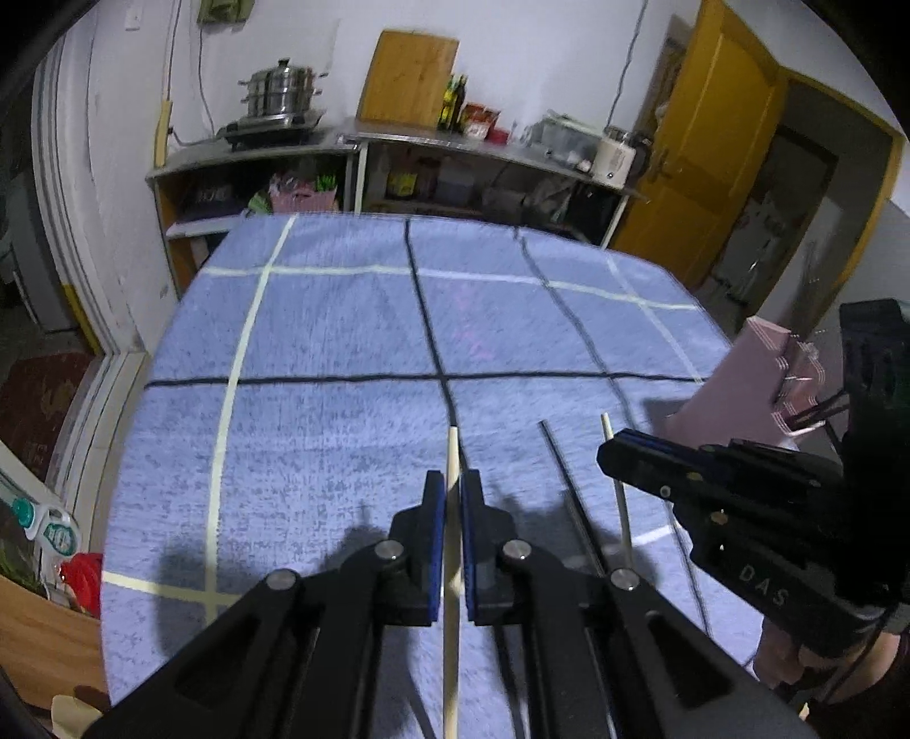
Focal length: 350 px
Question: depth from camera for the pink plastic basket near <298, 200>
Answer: Roughly 36.0 inches

